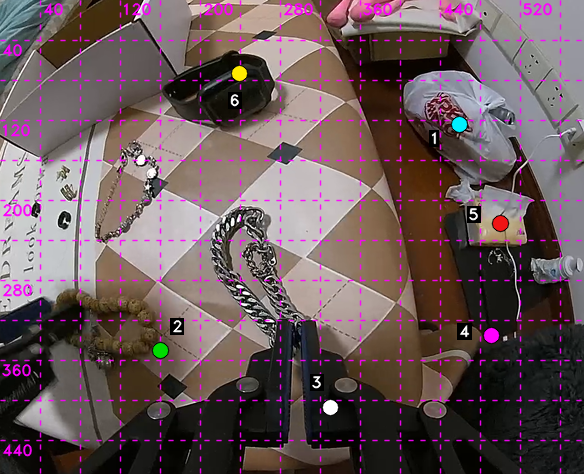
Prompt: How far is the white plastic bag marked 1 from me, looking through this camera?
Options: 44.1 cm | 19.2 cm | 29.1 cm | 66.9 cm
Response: 44.1 cm

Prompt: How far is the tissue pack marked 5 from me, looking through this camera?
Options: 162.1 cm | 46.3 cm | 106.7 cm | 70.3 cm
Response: 46.3 cm

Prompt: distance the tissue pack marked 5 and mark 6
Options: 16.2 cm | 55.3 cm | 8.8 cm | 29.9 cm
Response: 55.3 cm

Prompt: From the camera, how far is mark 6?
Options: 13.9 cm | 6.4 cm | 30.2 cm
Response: 13.9 cm

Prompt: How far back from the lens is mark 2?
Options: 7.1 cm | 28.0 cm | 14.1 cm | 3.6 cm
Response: 14.1 cm

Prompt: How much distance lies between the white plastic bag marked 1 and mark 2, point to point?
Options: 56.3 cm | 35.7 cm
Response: 56.3 cm

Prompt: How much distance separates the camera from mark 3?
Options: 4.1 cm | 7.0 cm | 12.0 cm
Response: 7.0 cm

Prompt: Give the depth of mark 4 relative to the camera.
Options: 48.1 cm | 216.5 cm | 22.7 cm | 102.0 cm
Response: 48.1 cm

